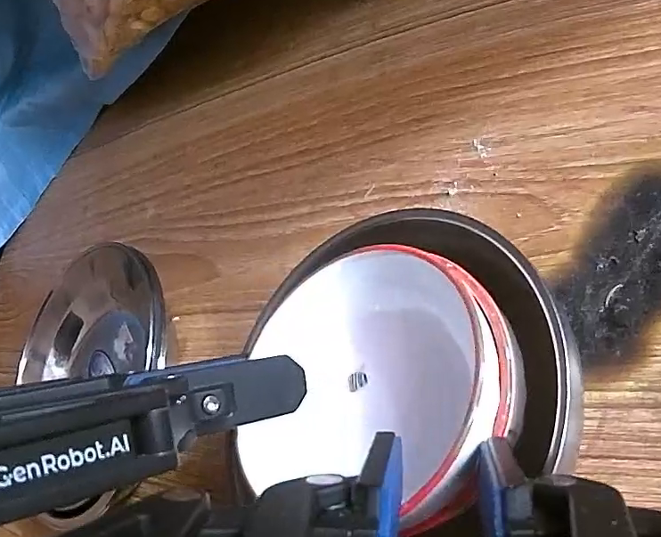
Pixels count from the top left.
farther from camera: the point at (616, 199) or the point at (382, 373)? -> The point at (616, 199).
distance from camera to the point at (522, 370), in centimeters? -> 15.2 cm.
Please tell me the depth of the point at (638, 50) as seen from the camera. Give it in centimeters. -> 23.6 cm.
